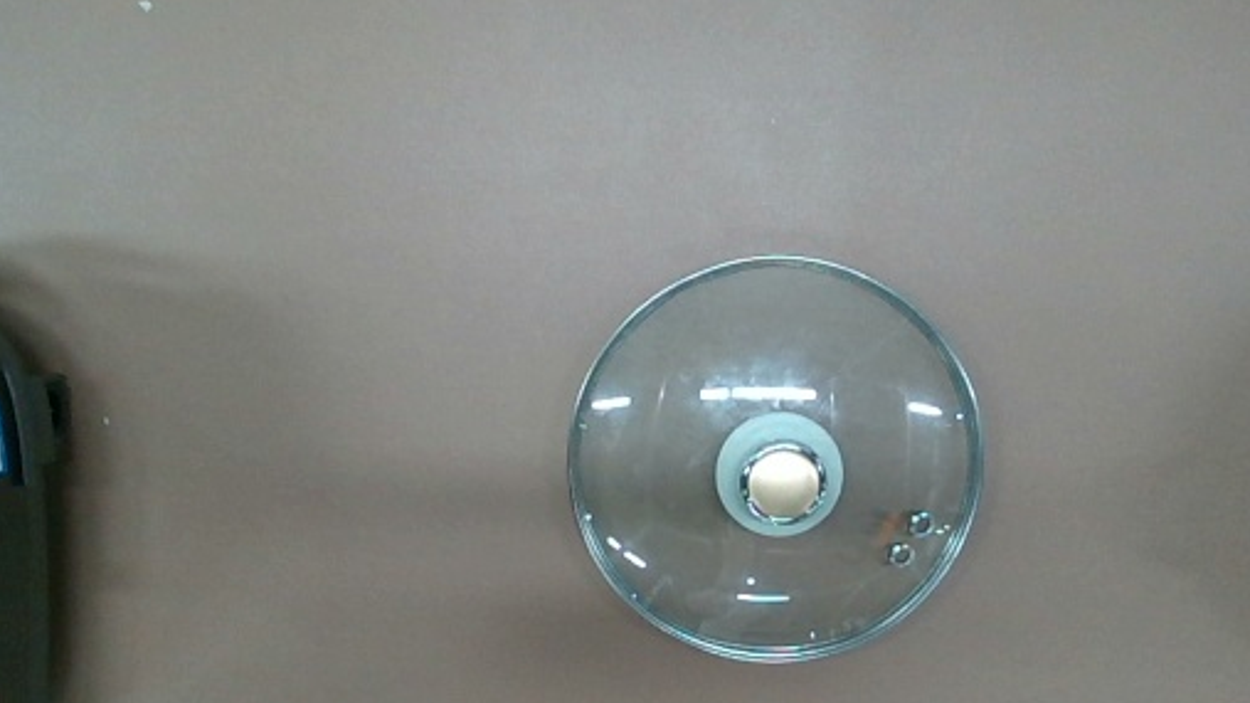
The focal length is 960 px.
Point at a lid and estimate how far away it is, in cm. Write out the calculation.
Pixel: (775, 440)
Opposite edges: (570, 458), (980, 458)
Span in pixels = 980 - 570 = 410 px
Actual span: about 23.5 cm
Distance from the camera = focal length * actual span / span in pixels = 960 * 23.5 / 410 = 55.0 cm
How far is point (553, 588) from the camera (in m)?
0.574
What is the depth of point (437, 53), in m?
0.530
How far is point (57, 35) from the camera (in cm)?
54.2
